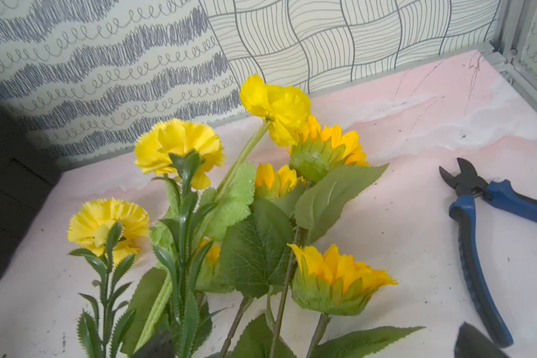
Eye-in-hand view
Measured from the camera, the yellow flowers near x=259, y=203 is twenty-five centimetres away.
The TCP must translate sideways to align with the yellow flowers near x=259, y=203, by five centimetres to the left.
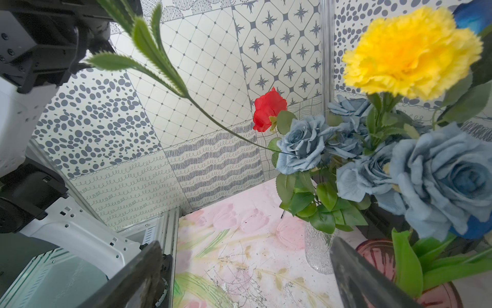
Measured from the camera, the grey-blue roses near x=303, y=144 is twenty-six centimetres away.
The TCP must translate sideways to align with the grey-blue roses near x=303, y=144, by nine centimetres to the right.
